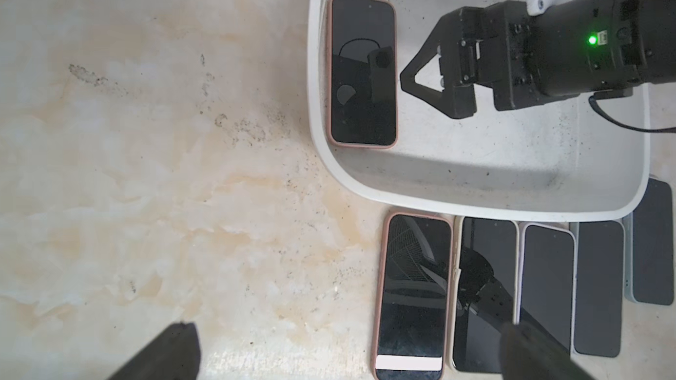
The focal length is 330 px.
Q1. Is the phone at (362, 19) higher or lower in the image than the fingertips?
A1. higher

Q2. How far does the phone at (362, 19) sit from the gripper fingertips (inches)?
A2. 11.5 in

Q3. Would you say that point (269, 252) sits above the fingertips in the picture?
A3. yes

